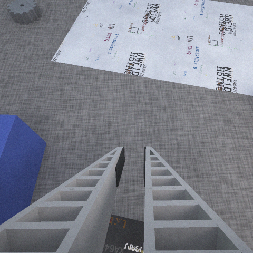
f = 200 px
<question>Sideways, where's the gear near column 24, row 11 compared to the fingertips (mm)?</question>
<answer>left 180 millimetres</answer>
<question>Along the tool's pointing axis, how far past the tip is the gear near column 24, row 11 (mm)?</question>
<answer>193 millimetres</answer>
<question>Find the gripper displacement, left-right and up-down in the camera view, that aligns it with the sheet of paper near column 168, row 42. Report lengths in mm.</question>
<answer>right 44 millimetres; up 116 millimetres</answer>
<question>How far is the sheet of paper near column 168, row 42 from me, looking through this camera (mm)?</question>
<answer>309 millimetres</answer>
